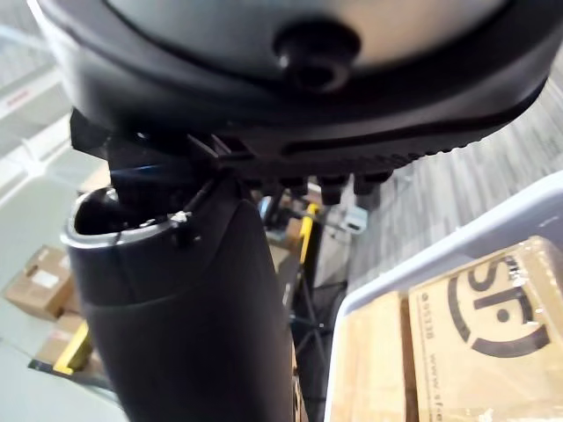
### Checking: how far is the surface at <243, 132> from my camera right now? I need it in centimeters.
Somewhere near 6.2 centimeters.

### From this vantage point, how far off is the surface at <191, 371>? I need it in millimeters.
I'd say 61 millimeters.

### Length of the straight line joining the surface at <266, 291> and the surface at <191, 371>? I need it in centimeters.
Around 2.5 centimeters.

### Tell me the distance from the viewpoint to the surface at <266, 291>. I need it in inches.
Around 2.8 inches.

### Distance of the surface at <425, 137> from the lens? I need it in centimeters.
The depth is 6.7 centimeters.

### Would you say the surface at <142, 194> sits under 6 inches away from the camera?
yes

